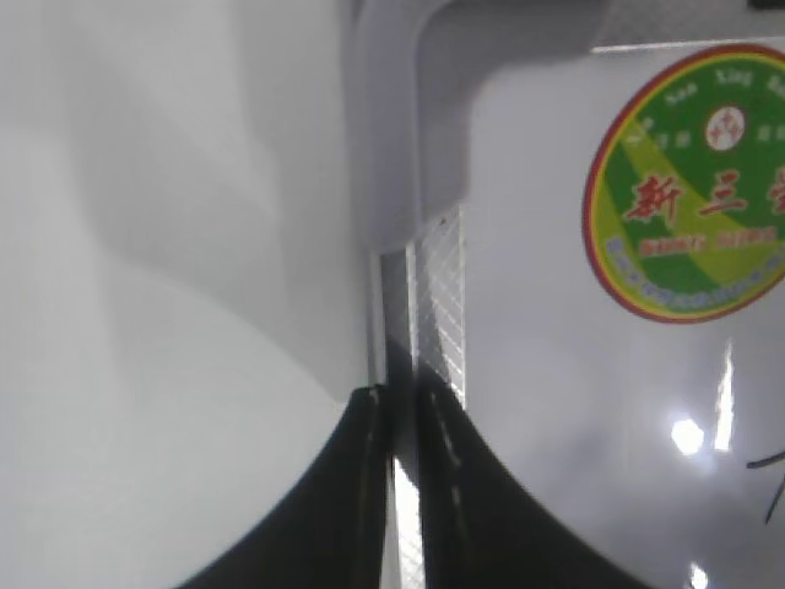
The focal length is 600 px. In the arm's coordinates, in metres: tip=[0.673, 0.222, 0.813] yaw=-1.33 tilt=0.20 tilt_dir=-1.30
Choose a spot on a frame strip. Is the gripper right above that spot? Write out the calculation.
Frame strip: at (442, 282)
Where the gripper would land: (395, 420)
Gap right in the picture: about 0.009 m
Gap up in the picture: about 0.032 m
Picture right, in the arm's axes = (cos(yaw), sin(yaw)) = (cos(-1.33), sin(-1.33)) = (0.238, -0.971)
Picture up, in the arm's axes = (-sin(yaw), cos(yaw)) = (0.971, 0.238)
Move = gap right * picture right + gap up * picture up = 0.009 * (0.238, -0.971) + 0.032 * (0.971, 0.238) = (0.033, -0.001) m
Goal = tip + move = (0.673, 0.222) + (0.033, -0.001) = (0.706, 0.221) m
Distance to move = sqrt(0.033^2 + (-0.001)^2) = 0.033 m
Lined up (within 0.02 m)? 0.033 >= 0.02, so no
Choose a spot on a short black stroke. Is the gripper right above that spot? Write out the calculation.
Short black stroke: at (767, 463)
Where the gripper would land: (395, 420)
Gap right in the picture: about 0.094 m
Gap up in the picture: about -0.021 m
Picture right, in the arm's axes = (cos(yaw), sin(yaw)) = (cos(-1.33), sin(-1.33)) = (0.238, -0.971)
Picture up, in the arm's axes = (-sin(yaw), cos(yaw)) = (0.971, 0.238)
Move = gap right * picture right + gap up * picture up = 0.094 * (0.238, -0.971) + (-0.021) * (0.971, 0.238) = (0.002, -0.096) m
Goal = tip + move = (0.673, 0.222) + (0.002, -0.096) = (0.675, 0.126) m
Distance to move = sqrt(0.002^2 + (-0.096)^2) = 0.096 m
Lined up (within 0.02 m)? 0.096 >= 0.02, so no
